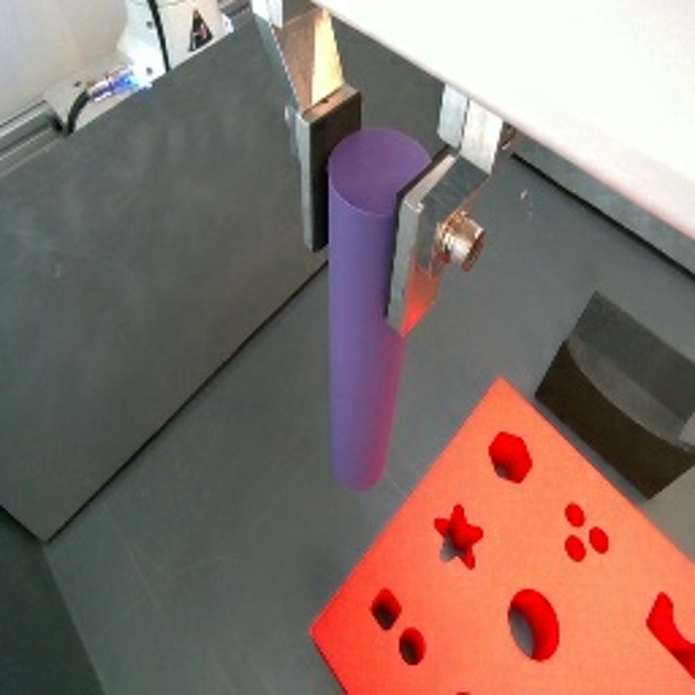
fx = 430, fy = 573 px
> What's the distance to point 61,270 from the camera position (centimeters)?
35.9 centimeters
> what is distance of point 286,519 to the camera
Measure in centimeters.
37.7 centimeters
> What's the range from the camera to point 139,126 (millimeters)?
385 millimeters
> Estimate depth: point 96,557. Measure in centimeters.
36.4 centimeters
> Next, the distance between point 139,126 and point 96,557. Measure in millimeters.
290 millimeters
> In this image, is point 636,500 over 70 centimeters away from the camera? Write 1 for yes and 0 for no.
0
